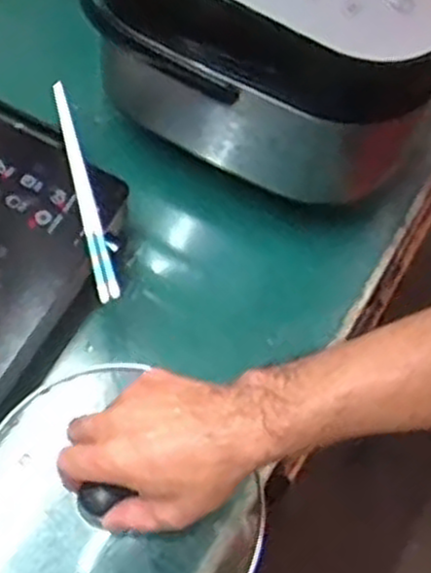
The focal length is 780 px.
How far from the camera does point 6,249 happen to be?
695mm

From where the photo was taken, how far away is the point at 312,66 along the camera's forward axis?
61.6cm

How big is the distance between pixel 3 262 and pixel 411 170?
17.31 inches

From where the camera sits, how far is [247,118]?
2.261 feet

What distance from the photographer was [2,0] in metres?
1.00

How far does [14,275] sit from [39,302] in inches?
1.37

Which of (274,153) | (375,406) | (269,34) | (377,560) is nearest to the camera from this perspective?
(375,406)

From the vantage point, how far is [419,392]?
460 mm

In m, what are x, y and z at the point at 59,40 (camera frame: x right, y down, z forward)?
(-0.216, -0.344, 1.058)

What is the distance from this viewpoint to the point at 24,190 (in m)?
0.72

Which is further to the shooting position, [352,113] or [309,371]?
[352,113]

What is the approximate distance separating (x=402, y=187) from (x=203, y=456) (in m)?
0.46

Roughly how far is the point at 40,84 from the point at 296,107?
0.53 m

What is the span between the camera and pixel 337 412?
465 millimetres

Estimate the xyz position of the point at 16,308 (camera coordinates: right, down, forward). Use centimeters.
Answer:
(-17.6, 1.9, 67.8)

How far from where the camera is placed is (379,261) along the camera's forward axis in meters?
0.82

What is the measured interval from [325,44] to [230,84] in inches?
3.72

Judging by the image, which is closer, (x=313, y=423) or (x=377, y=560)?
(x=313, y=423)

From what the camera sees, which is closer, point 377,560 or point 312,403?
point 312,403

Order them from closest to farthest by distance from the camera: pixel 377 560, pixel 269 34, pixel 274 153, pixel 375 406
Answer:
pixel 375 406 < pixel 269 34 < pixel 274 153 < pixel 377 560

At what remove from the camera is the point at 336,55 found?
601 mm

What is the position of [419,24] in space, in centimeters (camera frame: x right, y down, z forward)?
(16.3, -21.0, 63.0)
